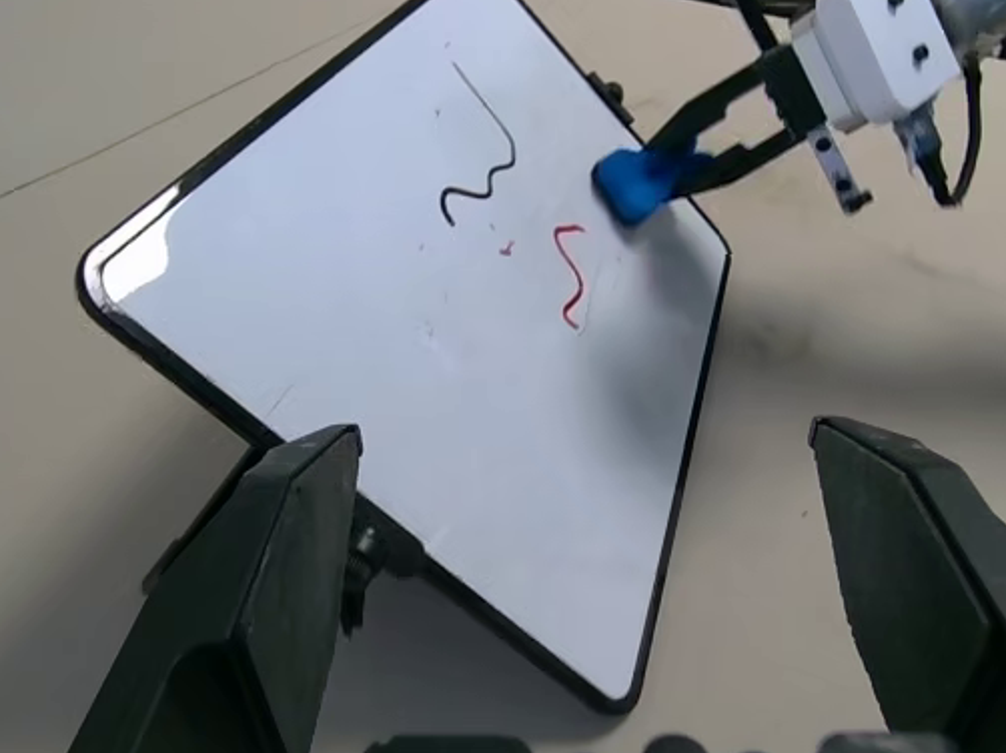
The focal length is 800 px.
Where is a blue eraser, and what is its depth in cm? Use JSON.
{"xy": [636, 183], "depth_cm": 14.9}
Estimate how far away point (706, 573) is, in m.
0.127
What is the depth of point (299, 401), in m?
0.085
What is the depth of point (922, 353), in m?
0.165
